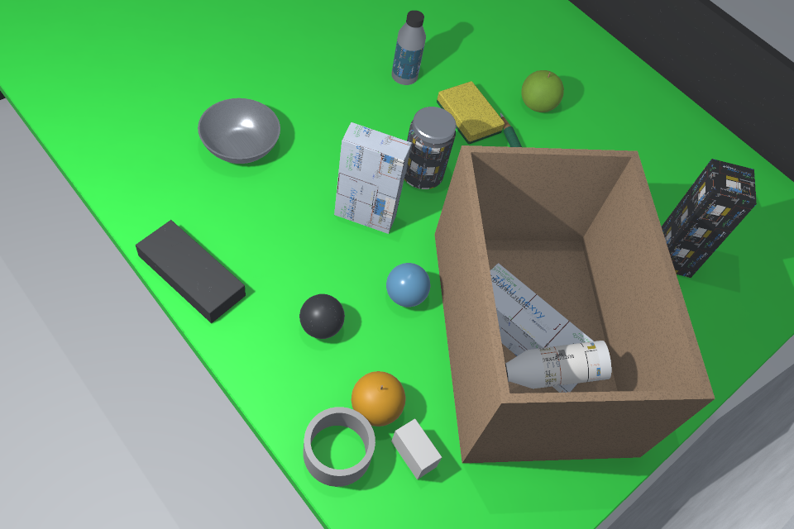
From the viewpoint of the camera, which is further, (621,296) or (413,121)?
(413,121)

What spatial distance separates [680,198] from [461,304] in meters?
0.542

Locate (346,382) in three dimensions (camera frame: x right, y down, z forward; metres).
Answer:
(-0.073, 0.168, 1.074)

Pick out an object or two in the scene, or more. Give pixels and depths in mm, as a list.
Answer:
- box (191, 270): 1100 mm
- block (416, 449): 990 mm

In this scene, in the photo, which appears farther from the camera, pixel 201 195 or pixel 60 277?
pixel 60 277

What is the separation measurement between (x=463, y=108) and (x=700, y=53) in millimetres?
473

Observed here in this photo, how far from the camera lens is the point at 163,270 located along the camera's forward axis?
3.593 ft

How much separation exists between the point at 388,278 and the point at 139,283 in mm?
1032

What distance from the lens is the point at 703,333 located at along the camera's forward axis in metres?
1.197

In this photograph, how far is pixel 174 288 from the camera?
1.112 m

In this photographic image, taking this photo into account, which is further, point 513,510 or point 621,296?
point 621,296

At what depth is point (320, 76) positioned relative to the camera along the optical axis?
138.9 cm

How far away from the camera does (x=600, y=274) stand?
1.184 metres

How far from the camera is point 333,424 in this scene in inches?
40.65

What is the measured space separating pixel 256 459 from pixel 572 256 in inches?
35.71

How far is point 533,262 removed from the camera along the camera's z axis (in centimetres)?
122.4

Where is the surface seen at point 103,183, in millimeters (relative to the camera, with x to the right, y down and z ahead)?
(-468, -130, 1201)

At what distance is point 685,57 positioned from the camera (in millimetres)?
1451
